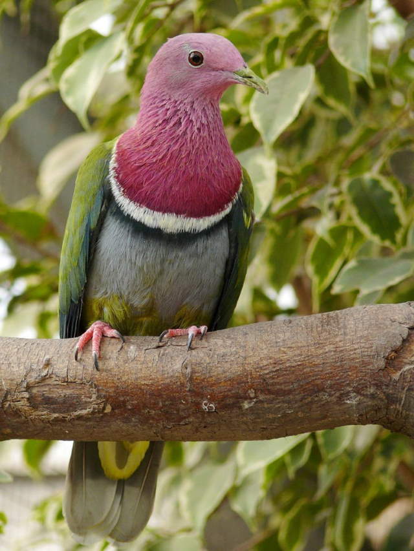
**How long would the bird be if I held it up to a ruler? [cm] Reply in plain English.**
24 centimeters or so.

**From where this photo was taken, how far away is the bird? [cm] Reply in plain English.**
Estimated at 49 centimeters.

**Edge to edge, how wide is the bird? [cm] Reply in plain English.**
Looks like 8 centimeters.

